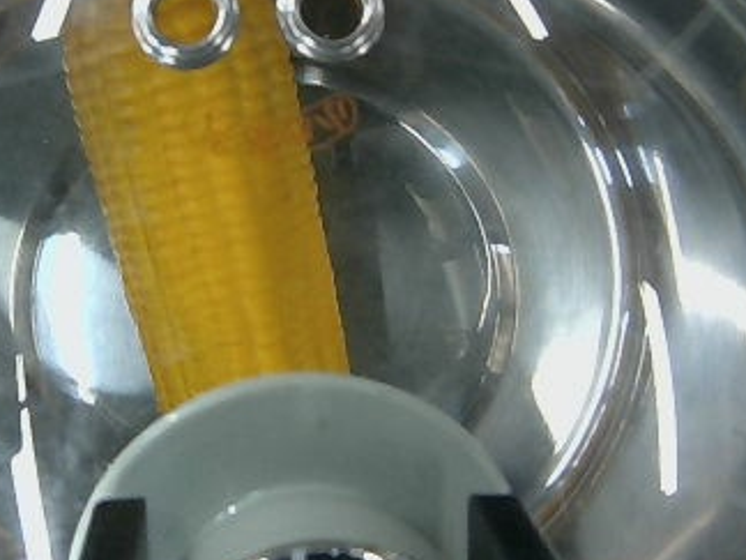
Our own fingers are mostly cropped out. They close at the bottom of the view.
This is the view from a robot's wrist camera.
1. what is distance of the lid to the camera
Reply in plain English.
21.9 cm or so.
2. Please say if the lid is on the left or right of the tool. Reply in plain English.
Left, that's it.
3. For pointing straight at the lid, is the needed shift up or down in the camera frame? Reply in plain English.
Move the hand up.
